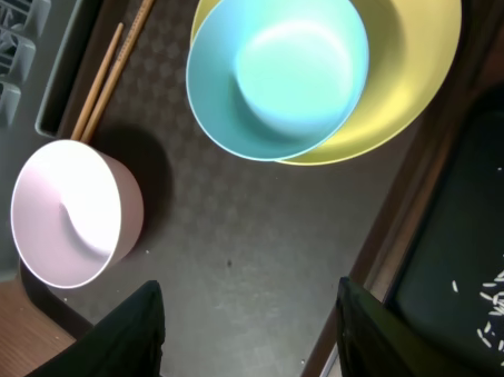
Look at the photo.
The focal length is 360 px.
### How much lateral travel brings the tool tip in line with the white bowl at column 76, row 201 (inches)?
left 6.3 inches

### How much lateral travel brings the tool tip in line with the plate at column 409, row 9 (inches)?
right 4.3 inches

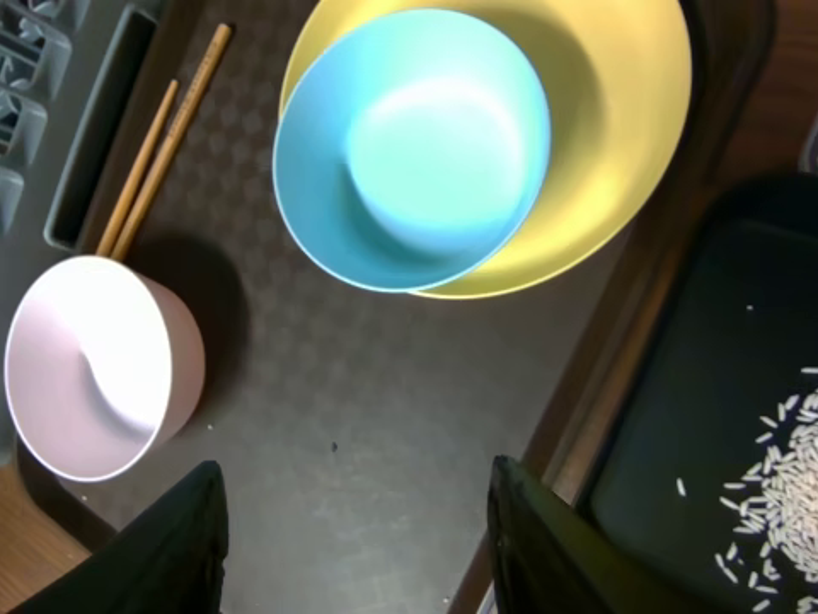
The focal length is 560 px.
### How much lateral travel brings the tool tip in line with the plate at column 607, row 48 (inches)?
right 4.5 inches

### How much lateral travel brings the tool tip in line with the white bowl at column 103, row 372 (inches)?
left 6.1 inches

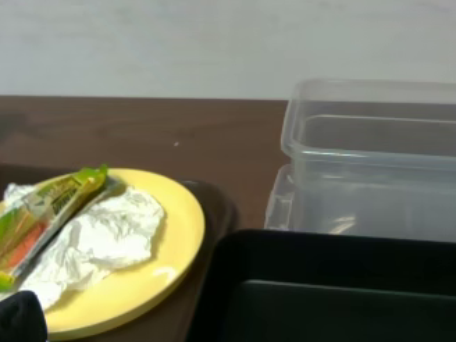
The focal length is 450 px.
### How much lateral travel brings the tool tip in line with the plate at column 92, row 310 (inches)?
left 4.3 inches

